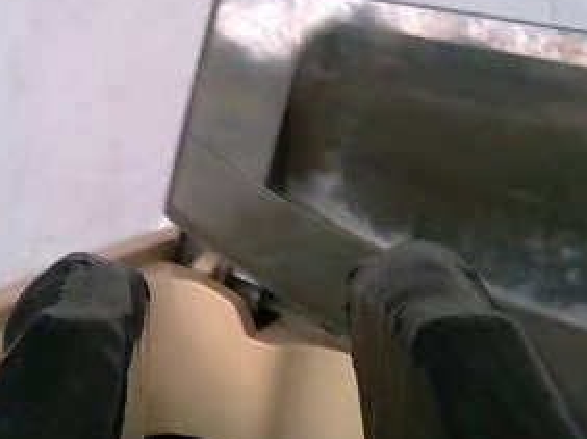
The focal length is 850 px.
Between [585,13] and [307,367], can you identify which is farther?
[585,13]

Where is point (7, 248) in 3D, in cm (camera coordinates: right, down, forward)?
(-26.1, 2.6, 74.5)

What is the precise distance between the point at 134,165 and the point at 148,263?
0.233 metres

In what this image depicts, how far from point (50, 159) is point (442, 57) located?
0.395m

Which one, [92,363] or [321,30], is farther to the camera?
[321,30]

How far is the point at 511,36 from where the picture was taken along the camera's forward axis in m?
0.423

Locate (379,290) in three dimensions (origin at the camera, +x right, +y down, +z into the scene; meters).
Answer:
(0.009, 0.007, 0.092)

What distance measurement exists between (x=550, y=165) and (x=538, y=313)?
71mm

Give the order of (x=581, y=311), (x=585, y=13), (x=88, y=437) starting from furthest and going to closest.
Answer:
(x=585, y=13) > (x=581, y=311) > (x=88, y=437)

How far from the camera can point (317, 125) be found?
455 millimetres

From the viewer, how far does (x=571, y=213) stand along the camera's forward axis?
421 millimetres

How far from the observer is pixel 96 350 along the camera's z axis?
2.82 inches

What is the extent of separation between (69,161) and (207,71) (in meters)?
0.277

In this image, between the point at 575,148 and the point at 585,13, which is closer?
the point at 575,148

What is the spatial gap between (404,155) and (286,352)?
12.1 centimetres

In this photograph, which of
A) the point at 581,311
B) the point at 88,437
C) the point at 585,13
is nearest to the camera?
the point at 88,437

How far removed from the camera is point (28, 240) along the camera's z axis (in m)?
0.733

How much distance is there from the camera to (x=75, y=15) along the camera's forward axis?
68.3cm

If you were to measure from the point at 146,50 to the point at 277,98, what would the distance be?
0.790 feet

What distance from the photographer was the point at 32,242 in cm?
73.1

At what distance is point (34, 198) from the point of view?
0.722m

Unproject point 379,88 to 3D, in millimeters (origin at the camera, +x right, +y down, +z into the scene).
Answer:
(43, -67, 444)

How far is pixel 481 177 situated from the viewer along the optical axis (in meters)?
0.433
